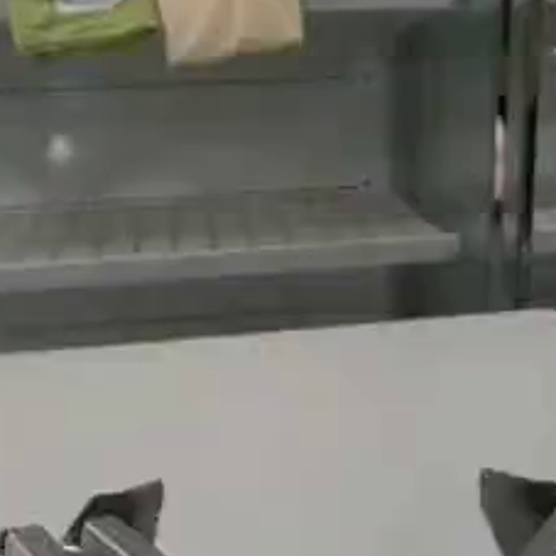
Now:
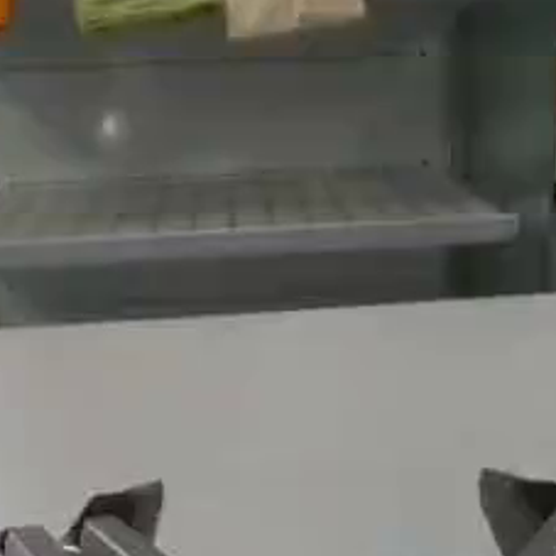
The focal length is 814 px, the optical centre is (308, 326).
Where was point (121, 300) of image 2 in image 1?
[65, 326]
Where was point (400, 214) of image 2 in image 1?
[343, 236]
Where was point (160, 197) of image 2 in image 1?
[102, 222]
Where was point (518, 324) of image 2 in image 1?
[454, 345]
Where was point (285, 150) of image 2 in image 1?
[229, 173]
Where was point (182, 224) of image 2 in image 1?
[124, 249]
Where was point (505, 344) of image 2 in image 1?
[441, 365]
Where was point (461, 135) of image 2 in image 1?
[403, 157]
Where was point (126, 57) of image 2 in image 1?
[66, 82]
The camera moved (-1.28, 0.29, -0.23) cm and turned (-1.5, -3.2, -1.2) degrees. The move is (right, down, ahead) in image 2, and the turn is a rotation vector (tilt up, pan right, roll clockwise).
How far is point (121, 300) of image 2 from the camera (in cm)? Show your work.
Match in image 1: (65, 326)
Lens distortion: small
With the camera's turn undone = (65, 326) rotated by (1.5, 3.2, 1.2) degrees = (114, 300)
Disparity in x = 114 - 121 = -7 px, too small to triangulate
Estimated depth ≈ 154.9 cm
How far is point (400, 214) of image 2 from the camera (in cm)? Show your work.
Match in image 1: (343, 236)
Lens distortion: small
With the camera's turn undone = (343, 236) rotated by (1.5, 3.2, 1.2) degrees = (391, 215)
Disparity in x = 391 - 400 = -9 px, too small to triangulate
Estimated depth ≈ 124.1 cm
